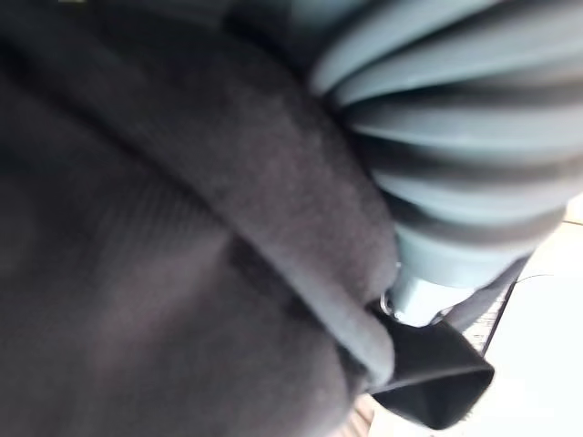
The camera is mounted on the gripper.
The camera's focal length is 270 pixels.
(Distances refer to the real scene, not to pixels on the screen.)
How far is the spot at pixel (298, 303) away from the spot at pixel (80, 205)? Use a full sentence. The Euclidean distance from the spot at pixel (298, 303) to the spot at pixel (80, 205) measures 4.9 centimetres.
Can you see the black cloth? Return a boolean. true
Point to the ribbed cover. (455, 137)
distance camera the spot at pixel (273, 312)
Use a full sentence. The estimated depth of the spot at pixel (273, 312) from the camera is 6.7 centimetres.
